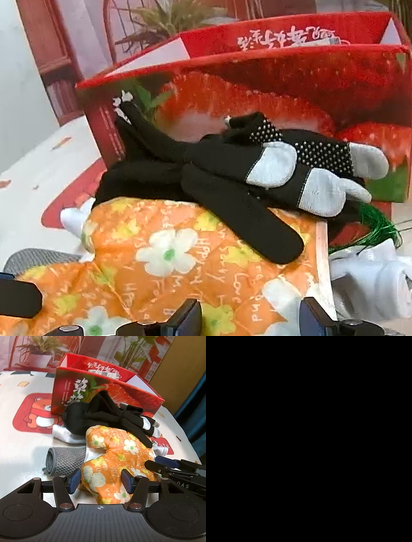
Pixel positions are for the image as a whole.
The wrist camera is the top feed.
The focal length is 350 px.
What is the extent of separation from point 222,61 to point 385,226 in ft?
0.57

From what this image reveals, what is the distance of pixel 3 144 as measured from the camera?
1.21 meters

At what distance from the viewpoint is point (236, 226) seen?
0.654 ft

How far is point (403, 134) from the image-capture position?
234 mm

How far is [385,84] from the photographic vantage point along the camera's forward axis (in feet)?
0.73

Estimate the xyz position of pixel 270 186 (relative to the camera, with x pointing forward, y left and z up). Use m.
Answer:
(0.204, -0.038, -0.010)

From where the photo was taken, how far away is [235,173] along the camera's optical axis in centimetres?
21.7

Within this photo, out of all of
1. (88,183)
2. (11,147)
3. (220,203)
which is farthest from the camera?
(11,147)

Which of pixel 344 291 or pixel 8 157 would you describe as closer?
pixel 344 291

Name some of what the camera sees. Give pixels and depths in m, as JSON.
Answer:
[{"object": "rolled white cloth", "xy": [380, 280], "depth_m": 0.154}, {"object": "orange flowered cloth", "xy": [181, 266], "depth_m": 0.187}, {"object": "red strawberry box", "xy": [280, 95], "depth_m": 0.262}]

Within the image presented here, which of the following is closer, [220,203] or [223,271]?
[223,271]

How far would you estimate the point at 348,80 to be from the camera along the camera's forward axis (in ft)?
0.76

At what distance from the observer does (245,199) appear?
0.21m

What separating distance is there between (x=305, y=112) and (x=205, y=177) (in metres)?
0.09

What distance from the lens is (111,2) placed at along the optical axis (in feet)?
2.69

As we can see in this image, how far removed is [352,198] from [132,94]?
0.711 ft

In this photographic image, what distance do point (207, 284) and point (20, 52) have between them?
129.8cm

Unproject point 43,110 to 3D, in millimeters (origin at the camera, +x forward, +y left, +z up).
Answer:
(1253, 625, 233)
